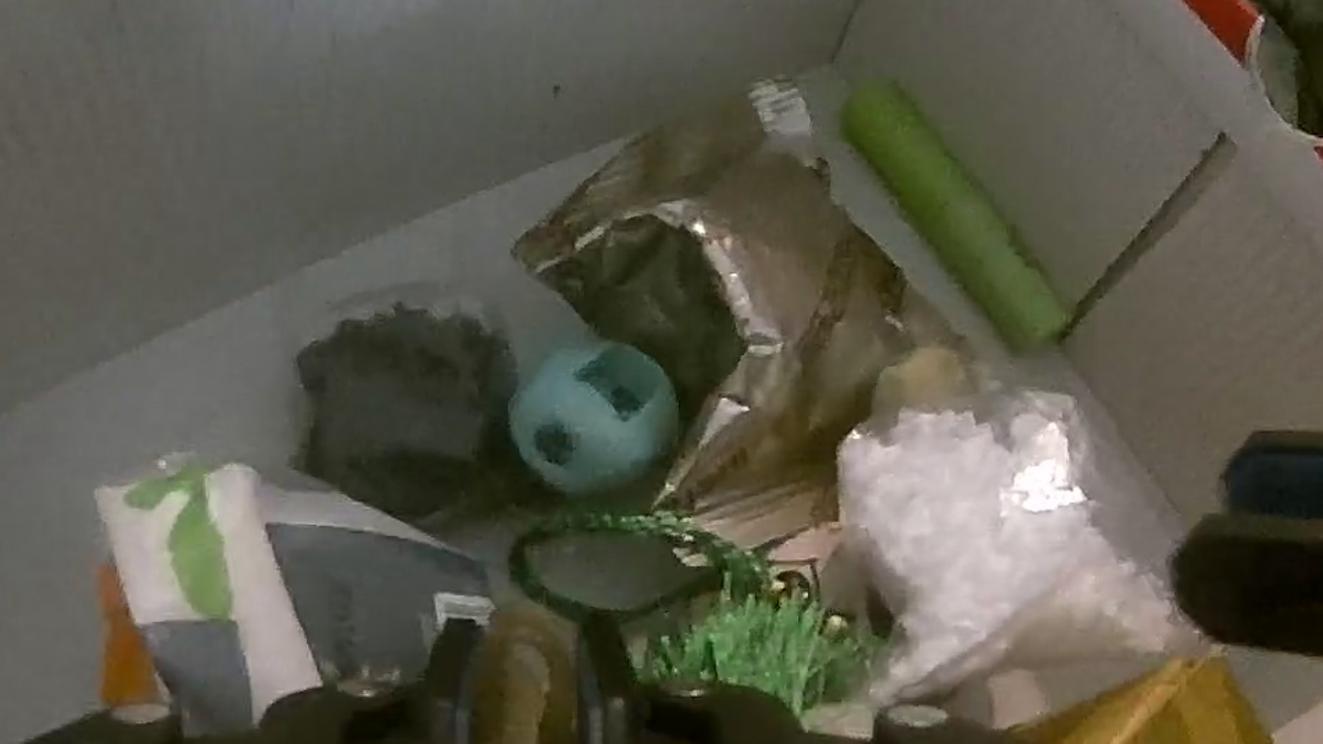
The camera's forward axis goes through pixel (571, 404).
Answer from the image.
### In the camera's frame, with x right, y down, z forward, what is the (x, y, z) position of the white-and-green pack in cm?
(-4.9, 2.1, 13.9)

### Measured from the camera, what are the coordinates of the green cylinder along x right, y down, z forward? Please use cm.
(10.0, -4.7, 24.1)

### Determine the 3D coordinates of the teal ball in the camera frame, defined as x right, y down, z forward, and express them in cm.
(0.9, 0.3, 18.7)

